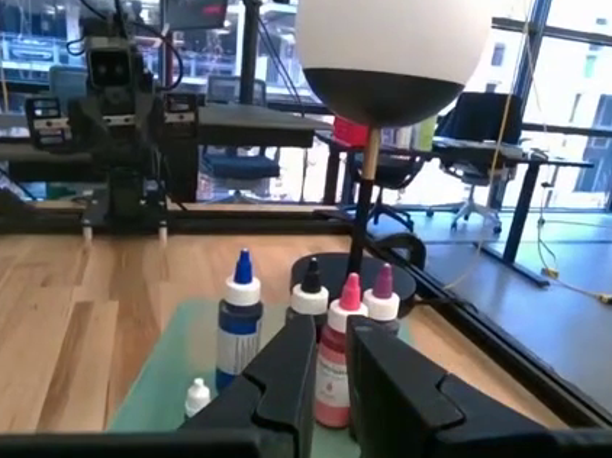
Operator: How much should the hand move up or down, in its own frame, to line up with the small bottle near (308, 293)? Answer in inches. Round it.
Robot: down: 4 in
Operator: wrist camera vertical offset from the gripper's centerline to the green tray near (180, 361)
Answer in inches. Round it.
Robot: down: 7 in
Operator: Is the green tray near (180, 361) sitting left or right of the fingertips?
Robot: left
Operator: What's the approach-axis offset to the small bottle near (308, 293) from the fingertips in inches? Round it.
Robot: 9 in
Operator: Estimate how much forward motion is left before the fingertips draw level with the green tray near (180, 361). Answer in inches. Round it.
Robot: 10 in
